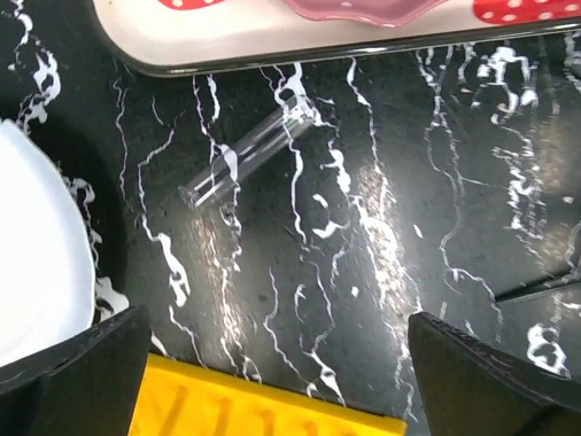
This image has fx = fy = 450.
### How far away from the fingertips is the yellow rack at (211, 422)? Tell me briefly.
19.4 centimetres from the fingertips.

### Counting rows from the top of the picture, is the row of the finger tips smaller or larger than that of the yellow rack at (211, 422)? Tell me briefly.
The row number is smaller for the finger tips.

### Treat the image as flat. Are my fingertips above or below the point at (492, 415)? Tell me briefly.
In the image, the fingertips are above the point at (492, 415).

